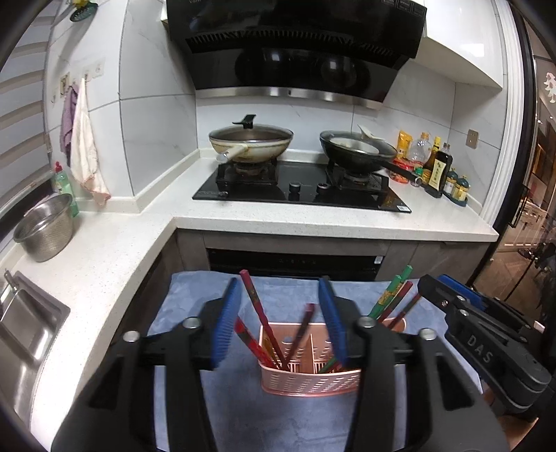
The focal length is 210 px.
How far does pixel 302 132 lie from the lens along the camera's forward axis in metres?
0.988

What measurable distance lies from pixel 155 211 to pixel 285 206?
407 millimetres

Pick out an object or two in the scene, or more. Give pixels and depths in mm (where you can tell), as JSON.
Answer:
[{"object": "black hob", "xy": [299, 189], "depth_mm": 682}, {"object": "sink", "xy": [24, 327]}, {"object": "pink perforated basket", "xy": [309, 381], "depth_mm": 201}, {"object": "steel colander", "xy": [45, 229]}, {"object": "white L-shaped counter", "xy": [313, 219], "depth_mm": 593}, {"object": "blue mat", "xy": [188, 313]}]

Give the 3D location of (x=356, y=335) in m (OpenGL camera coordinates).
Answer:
(0.031, -0.044, -0.074)

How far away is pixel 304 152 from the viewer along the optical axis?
102.5cm

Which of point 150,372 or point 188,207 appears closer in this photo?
point 150,372

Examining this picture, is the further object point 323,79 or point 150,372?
point 323,79

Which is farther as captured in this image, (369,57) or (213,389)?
(369,57)

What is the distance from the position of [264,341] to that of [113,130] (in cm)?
64.4

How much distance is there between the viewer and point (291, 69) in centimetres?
72.1

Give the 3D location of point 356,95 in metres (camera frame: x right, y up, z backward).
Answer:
(0.355, 0.597, -0.799)

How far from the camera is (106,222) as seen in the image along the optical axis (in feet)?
1.707

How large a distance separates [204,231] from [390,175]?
35.58 inches

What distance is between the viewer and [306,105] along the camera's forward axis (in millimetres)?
908

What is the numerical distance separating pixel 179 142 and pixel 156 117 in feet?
0.725

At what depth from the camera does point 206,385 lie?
262 millimetres

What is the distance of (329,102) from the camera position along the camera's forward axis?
0.893 meters

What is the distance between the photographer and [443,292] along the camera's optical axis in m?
0.120
